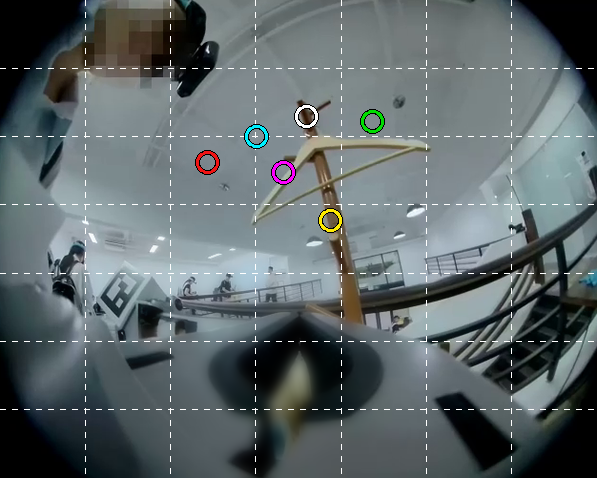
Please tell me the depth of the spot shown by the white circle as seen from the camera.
33cm.
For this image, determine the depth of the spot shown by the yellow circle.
29cm.
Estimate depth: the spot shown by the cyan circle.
226cm.
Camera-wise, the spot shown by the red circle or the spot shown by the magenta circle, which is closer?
The spot shown by the red circle.
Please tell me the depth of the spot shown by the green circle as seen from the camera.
209cm.
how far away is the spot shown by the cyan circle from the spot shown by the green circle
220cm.
